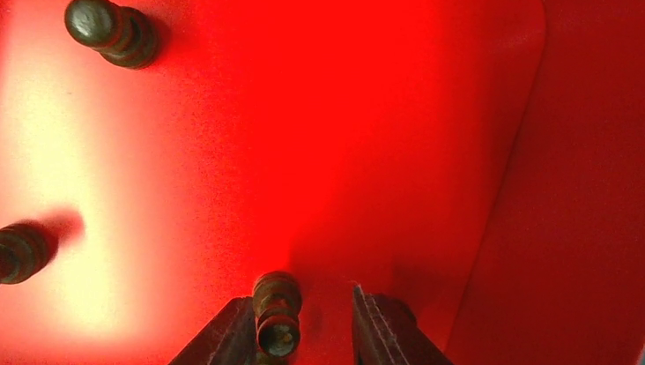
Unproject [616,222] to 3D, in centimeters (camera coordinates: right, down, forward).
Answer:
(6.2, 0.8, 8.2)

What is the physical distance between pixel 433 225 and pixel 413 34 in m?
0.06

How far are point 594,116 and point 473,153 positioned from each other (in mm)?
33

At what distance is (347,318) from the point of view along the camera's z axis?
124 mm

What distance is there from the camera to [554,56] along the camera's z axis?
0.11 meters

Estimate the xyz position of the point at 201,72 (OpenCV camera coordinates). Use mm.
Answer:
(-34, -31, 105)

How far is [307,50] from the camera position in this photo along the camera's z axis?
0.11 metres

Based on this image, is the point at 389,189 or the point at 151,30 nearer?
the point at 151,30

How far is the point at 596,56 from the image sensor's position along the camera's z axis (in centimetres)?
9.6

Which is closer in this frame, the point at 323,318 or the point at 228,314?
the point at 228,314

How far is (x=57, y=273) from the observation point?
4.29 inches

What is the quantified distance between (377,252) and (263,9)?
8.0 centimetres

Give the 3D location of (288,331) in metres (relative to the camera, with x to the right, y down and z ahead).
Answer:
(-0.009, 0.038, 0.096)

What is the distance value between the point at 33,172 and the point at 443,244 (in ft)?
0.41

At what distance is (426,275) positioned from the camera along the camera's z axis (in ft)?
0.41

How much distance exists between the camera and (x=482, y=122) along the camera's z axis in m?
0.12

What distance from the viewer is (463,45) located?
113mm

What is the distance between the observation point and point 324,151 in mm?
113

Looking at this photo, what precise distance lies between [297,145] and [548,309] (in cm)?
7.7

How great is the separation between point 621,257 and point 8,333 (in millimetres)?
163

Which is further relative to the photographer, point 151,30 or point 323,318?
point 323,318
